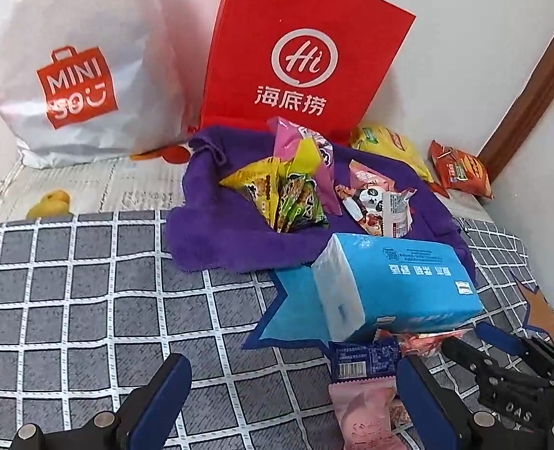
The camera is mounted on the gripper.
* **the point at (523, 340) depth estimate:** 19.3 cm
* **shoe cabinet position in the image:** Not in the image
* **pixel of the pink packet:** (368, 432)
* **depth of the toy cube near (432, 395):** Not visible
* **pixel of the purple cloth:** (221, 231)
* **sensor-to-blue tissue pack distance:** 22.6 cm
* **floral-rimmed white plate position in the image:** No floral-rimmed white plate in view
